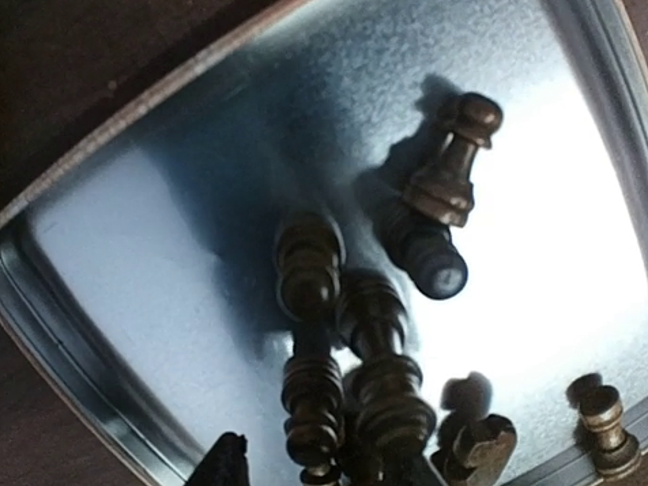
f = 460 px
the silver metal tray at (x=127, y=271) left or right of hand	left
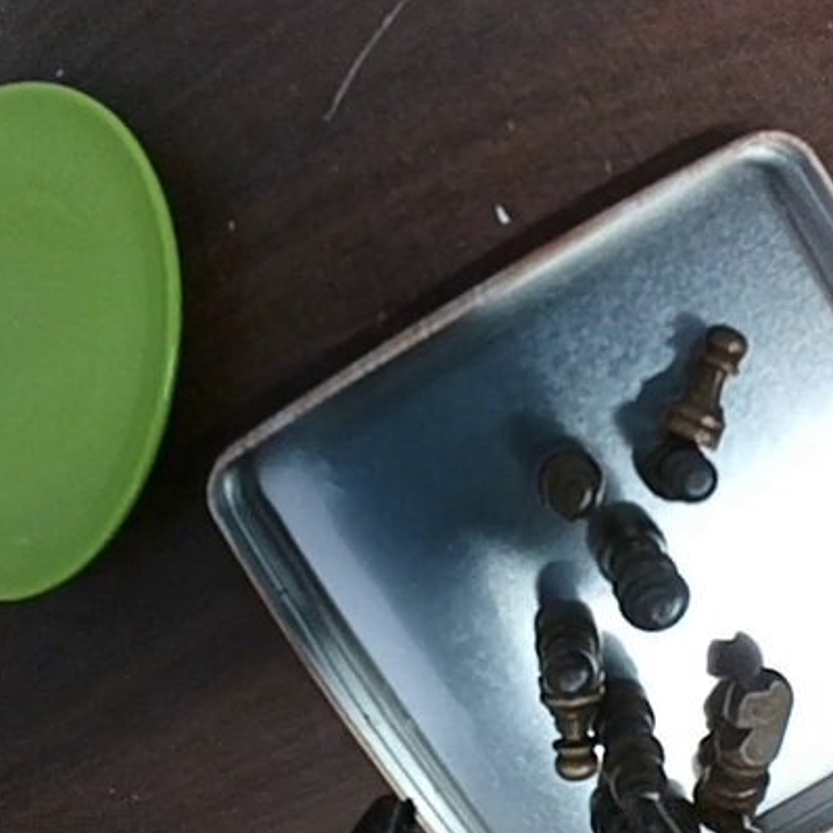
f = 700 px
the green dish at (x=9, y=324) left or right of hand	left
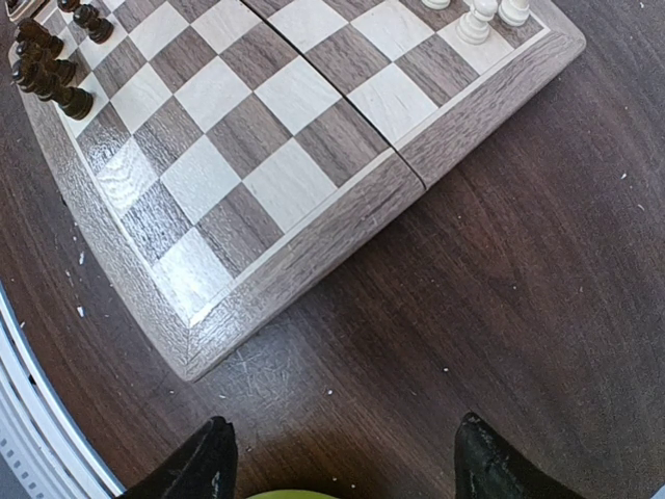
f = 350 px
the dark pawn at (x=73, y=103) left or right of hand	left
